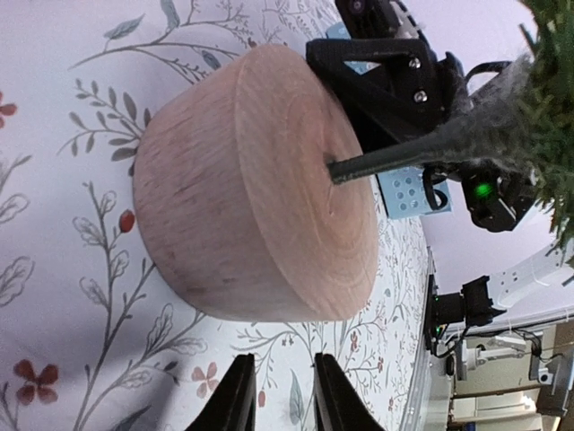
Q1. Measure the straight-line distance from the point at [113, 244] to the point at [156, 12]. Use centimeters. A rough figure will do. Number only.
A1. 11

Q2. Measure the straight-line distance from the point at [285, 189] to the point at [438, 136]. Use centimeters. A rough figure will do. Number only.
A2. 5

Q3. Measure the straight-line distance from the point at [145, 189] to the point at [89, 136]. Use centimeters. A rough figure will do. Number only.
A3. 3

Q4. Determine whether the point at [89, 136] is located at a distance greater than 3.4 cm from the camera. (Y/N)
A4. Y

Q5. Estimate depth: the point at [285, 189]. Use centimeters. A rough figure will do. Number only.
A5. 8

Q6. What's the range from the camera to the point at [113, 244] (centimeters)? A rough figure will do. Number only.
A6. 9

